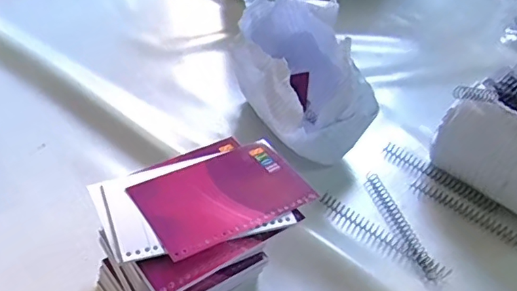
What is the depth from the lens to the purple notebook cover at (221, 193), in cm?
40.2
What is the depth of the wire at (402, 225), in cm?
56.9
